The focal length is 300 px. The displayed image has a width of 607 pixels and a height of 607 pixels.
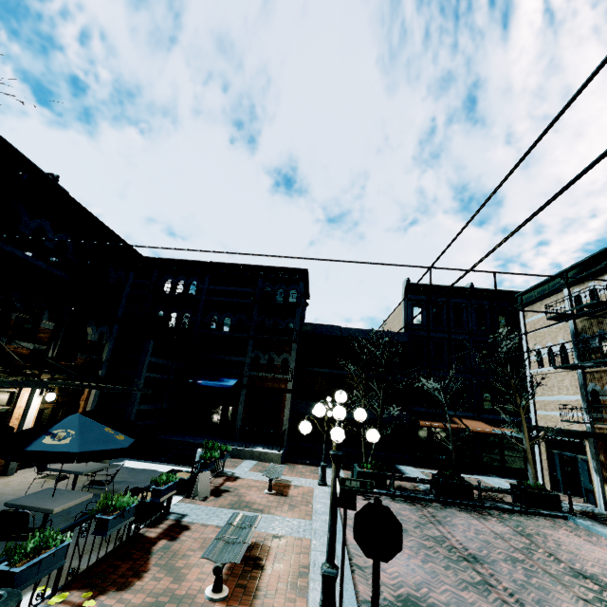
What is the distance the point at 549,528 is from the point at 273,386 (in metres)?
14.4

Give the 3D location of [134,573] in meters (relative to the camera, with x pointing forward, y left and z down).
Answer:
(5.84, 3.26, 5.19)

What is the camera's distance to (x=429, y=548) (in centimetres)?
850

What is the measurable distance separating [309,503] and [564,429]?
48.9ft

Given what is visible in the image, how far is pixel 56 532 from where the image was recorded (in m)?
4.75

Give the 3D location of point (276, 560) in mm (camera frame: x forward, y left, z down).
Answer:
(6844, 610, 5785)

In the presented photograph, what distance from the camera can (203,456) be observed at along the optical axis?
1093 centimetres

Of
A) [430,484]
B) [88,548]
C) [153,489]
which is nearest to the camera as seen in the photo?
[88,548]

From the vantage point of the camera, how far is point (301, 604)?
5438 millimetres

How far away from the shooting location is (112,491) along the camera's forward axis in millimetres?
9805

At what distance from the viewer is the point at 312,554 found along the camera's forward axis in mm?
7199

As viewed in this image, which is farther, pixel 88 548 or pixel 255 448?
pixel 255 448

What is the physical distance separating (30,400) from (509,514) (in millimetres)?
18911

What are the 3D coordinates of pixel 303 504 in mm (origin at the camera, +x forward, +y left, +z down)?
(10641, 17, 7033)

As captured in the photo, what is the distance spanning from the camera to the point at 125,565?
6.03 meters

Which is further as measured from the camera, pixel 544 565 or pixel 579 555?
pixel 579 555

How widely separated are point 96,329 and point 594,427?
2412cm

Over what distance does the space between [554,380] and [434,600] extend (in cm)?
1659

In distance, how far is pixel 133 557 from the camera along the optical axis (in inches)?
250

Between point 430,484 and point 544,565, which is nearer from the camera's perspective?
point 544,565

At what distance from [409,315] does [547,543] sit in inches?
646

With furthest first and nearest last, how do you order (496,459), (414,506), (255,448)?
1. (496,459)
2. (255,448)
3. (414,506)

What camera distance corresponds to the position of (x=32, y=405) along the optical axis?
1080 centimetres
